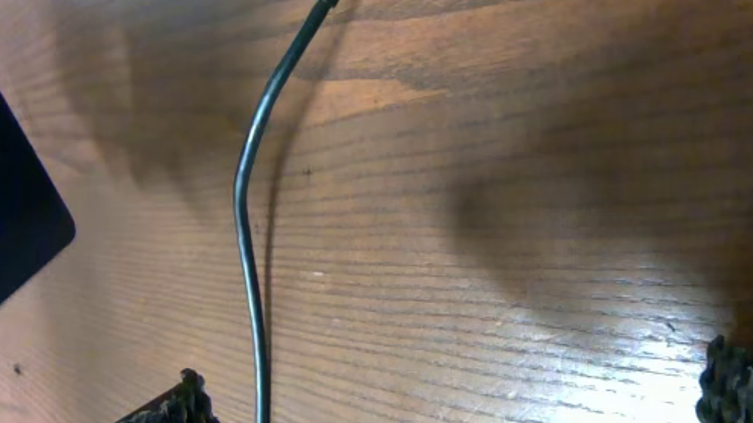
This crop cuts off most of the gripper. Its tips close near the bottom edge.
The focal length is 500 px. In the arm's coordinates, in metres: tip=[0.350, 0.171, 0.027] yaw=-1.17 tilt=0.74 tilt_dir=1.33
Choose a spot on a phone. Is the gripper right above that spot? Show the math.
Phone: at (14, 216)
Spot straight below the gripper: (532, 363)
Error right in the image ≈ -0.196 m
Error up in the image ≈ 0.039 m
Image right, in the arm's axes = (cos(yaw), sin(yaw)) = (cos(-1.17), sin(-1.17)) = (0.390, -0.921)
Image up, in the arm's axes = (-sin(yaw), cos(yaw)) = (0.921, 0.390)
Move = error right × image right + error up × image up = -0.196 × (0.390, -0.921) + 0.039 × (0.921, 0.390) = (-0.041, 0.196) m
New position = tip + move = (0.350, 0.171) + (-0.041, 0.196) = (0.309, 0.367) m
Distance to move = √((-0.041)² + 0.196²) = 0.200 m
Lined up (within 0.02 m)? 0.200 ≥ 0.02, so no
